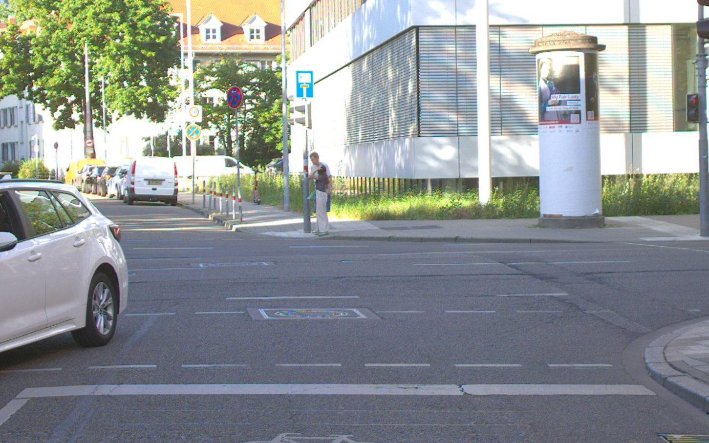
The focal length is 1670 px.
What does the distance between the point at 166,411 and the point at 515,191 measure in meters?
37.5

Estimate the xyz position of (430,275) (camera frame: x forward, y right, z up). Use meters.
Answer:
(22.09, 1.00, -0.71)

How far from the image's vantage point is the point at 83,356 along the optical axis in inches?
531

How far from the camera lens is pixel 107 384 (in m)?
11.7

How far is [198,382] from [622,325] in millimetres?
5545

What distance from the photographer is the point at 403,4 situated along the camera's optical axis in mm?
51342

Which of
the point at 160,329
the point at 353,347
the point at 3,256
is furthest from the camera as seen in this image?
the point at 160,329

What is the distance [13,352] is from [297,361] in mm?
2195

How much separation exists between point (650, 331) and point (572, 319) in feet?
4.02

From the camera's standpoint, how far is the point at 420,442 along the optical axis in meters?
9.37

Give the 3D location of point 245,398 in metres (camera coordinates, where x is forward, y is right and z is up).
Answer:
(11.01, -0.72, -1.16)

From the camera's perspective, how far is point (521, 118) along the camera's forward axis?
47.3 metres

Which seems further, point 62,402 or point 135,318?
point 135,318

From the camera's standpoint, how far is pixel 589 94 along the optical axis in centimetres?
3602

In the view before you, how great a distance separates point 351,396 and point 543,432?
1.80 metres

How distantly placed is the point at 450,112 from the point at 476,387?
117 feet

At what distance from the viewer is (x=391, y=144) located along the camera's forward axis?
55.4 meters

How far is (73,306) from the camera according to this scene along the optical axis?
43.5 ft

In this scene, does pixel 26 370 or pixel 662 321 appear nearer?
pixel 26 370

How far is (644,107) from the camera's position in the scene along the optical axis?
47.6 metres

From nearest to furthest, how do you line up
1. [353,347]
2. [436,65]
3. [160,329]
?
[353,347] → [160,329] → [436,65]

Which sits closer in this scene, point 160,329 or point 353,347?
point 353,347

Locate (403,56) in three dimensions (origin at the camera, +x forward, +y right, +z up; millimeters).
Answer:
(52645, 1553, 5155)
